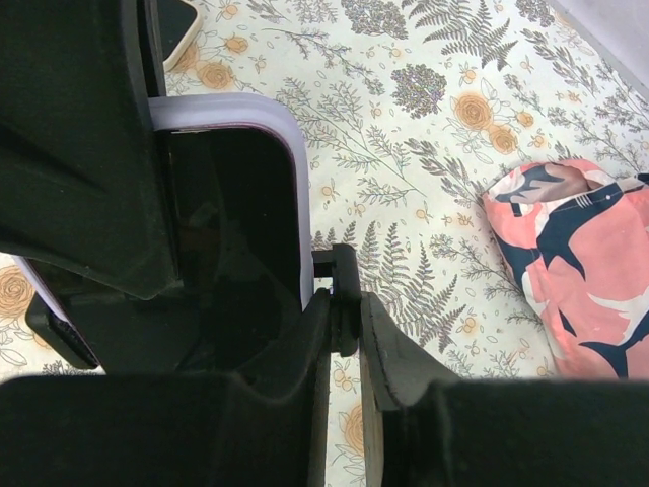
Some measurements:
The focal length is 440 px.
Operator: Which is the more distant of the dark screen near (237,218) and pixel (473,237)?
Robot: pixel (473,237)
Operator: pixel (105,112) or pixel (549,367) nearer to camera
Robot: pixel (105,112)
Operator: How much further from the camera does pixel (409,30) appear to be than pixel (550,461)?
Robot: approx. 41.8 centimeters
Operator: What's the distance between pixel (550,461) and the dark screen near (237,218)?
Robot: approx. 9.7 centimeters
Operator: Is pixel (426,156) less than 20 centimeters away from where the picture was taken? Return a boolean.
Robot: false
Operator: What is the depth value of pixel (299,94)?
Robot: approx. 41.1 centimeters
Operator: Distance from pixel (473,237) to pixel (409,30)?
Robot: approx. 22.5 centimeters
